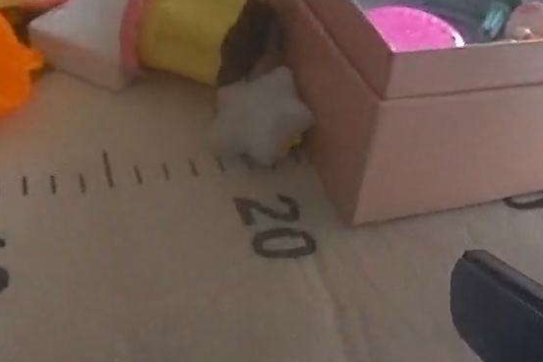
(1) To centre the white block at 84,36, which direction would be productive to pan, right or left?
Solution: Left.
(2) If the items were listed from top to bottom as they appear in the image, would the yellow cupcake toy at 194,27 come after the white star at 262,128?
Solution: No.
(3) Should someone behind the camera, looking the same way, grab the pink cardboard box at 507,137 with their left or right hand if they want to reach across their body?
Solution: Left.
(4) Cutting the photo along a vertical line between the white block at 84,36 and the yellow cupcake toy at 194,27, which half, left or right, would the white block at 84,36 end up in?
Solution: Left.
